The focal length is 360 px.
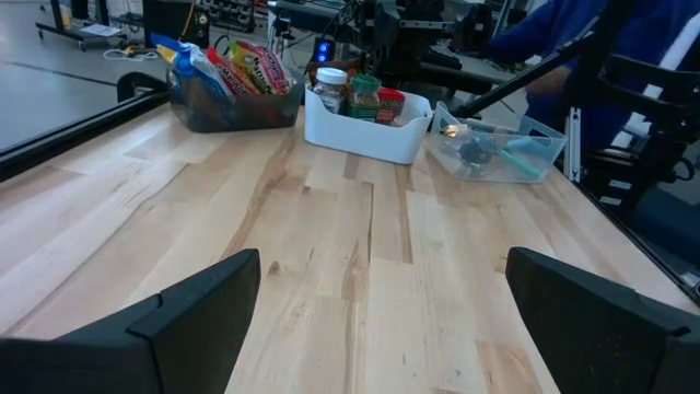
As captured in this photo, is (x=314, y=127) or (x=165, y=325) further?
(x=314, y=127)

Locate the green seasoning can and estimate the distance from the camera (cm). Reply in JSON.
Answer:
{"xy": [364, 93], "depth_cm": 51.8}

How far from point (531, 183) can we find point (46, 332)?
628 millimetres

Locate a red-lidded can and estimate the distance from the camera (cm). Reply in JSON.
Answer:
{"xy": [391, 106], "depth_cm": 58.2}

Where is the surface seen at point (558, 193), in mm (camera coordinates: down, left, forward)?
(-12, -337, 579)

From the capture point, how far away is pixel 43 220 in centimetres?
30.4

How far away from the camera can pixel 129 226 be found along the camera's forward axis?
0.319m

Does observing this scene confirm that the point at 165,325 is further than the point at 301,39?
No

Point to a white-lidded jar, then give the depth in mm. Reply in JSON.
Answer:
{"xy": [329, 89], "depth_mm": 517}

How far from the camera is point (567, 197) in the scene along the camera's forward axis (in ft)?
1.876

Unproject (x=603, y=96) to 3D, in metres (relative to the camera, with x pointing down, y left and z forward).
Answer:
(-0.200, -0.483, 0.677)

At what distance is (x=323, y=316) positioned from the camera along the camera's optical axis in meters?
0.275

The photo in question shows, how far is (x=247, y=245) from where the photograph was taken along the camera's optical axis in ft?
1.076

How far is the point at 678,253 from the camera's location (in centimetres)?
130.8

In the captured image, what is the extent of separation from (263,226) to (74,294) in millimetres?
157

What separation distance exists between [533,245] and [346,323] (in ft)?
0.888

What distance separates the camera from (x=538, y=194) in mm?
558

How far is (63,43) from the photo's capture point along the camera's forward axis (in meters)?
3.557

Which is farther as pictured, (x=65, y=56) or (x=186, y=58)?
(x=65, y=56)

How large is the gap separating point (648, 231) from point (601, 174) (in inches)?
36.46
